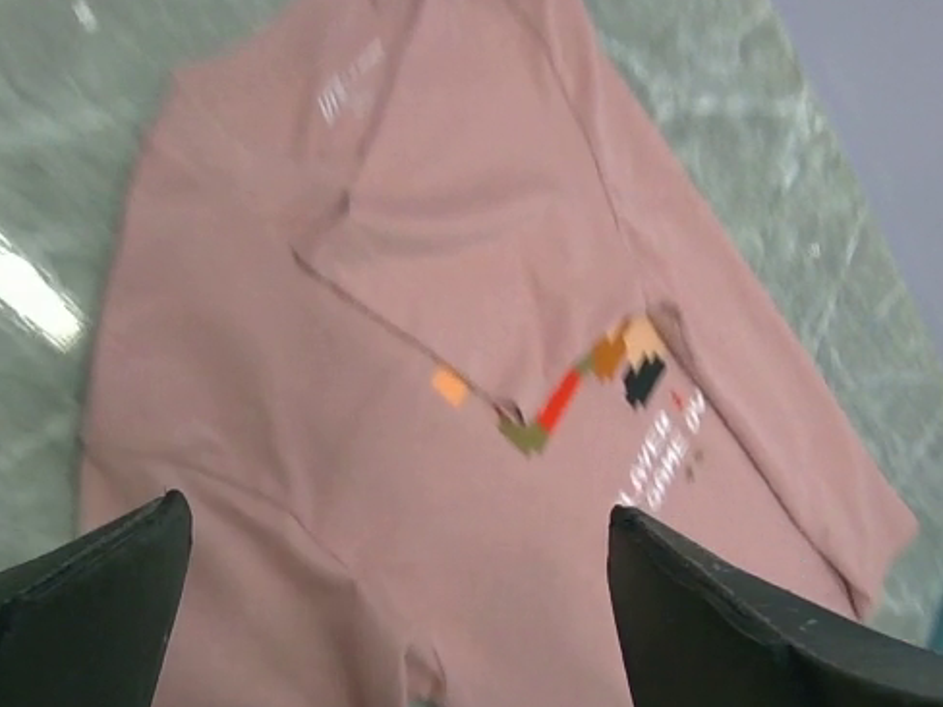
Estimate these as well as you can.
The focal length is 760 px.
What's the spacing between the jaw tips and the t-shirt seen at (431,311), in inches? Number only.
9.6
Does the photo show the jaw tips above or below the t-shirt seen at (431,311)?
below
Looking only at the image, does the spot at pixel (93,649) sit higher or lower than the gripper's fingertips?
lower
